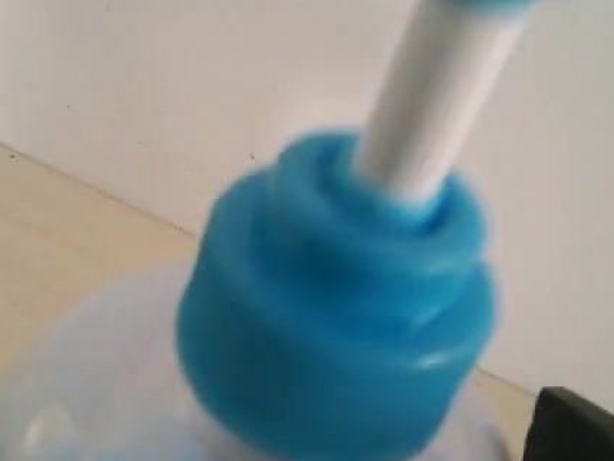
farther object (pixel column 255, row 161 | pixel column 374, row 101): pixel column 255, row 161
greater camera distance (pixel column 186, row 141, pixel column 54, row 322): pixel column 186, row 141
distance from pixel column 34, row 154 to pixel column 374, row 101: 0.237 m
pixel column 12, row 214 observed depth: 0.395 m
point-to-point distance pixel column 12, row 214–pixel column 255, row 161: 0.141 m
